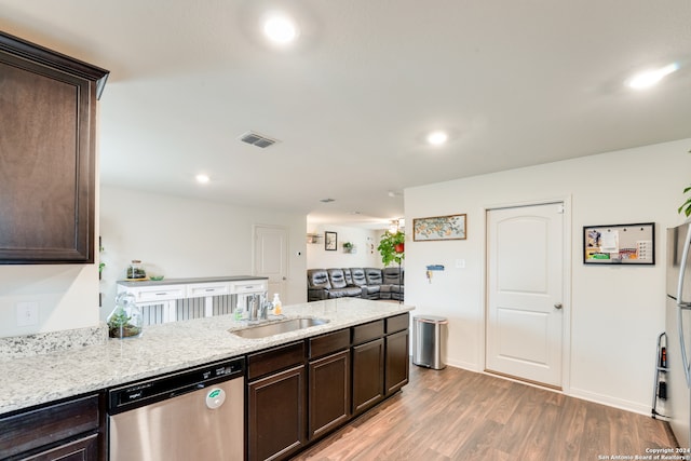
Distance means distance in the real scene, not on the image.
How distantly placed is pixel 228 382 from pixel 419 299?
3011 millimetres

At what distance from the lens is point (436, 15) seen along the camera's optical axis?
1.28 meters

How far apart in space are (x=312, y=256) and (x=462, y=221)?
232 inches

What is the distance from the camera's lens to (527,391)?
3.20 metres

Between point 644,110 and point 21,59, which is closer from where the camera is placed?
point 21,59

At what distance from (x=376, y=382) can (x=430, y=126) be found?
7.19 feet

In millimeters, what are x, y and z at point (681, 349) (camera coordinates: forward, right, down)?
(1871, 1978, 699)

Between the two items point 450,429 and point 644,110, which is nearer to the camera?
point 644,110

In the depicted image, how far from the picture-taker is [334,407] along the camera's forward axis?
7.81ft

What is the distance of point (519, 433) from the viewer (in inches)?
96.8

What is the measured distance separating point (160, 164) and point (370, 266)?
8.54 m

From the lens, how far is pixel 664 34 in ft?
4.43

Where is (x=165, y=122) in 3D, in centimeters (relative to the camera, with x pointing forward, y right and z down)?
(231, -130, -78)

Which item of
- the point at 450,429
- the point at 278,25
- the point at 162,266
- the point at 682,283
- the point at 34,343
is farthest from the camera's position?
the point at 162,266

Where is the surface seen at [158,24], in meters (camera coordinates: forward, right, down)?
(1.33, -0.79, -0.87)

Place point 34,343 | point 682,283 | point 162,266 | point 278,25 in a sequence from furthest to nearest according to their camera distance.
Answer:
point 162,266 → point 682,283 → point 34,343 → point 278,25

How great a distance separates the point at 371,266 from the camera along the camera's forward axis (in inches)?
441

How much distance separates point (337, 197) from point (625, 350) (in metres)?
3.86

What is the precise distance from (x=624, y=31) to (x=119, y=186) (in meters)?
5.43

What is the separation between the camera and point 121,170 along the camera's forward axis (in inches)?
142

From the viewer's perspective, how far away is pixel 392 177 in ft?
12.8

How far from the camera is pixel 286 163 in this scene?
3342 millimetres
